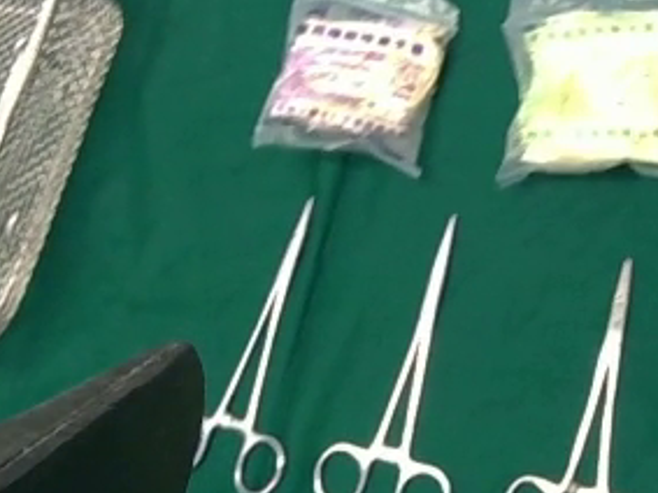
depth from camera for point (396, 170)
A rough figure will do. 0.50 m
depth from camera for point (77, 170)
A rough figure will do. 0.60 m
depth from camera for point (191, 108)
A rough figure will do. 0.57 m
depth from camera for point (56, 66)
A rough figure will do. 0.57 m
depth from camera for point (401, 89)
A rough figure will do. 0.49 m
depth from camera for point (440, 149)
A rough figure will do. 0.49 m
